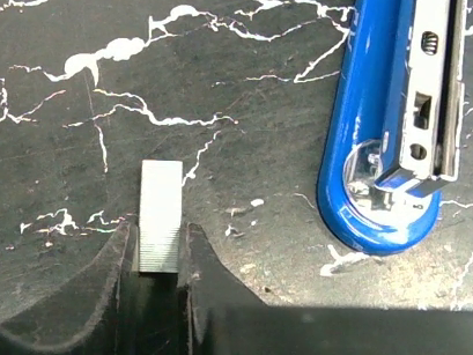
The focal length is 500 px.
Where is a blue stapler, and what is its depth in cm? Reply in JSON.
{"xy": [391, 149], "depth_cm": 13.9}
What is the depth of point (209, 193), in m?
0.16
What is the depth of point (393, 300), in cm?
15.3
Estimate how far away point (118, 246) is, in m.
0.12
